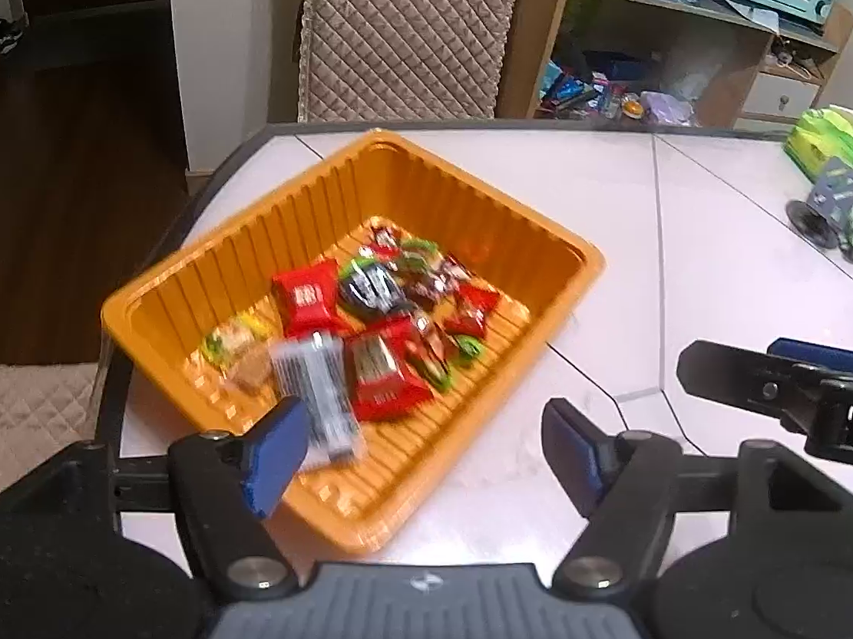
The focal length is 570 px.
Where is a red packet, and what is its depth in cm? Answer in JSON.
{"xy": [306, 296], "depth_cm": 38.3}
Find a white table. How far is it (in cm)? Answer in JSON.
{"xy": [671, 214], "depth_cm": 56.3}
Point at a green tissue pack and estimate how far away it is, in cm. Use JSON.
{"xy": [840, 141], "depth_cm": 62.7}
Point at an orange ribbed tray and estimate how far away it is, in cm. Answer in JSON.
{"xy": [441, 199], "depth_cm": 44.9}
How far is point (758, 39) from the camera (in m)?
1.124
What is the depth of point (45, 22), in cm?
227.7
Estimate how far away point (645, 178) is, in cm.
60.3
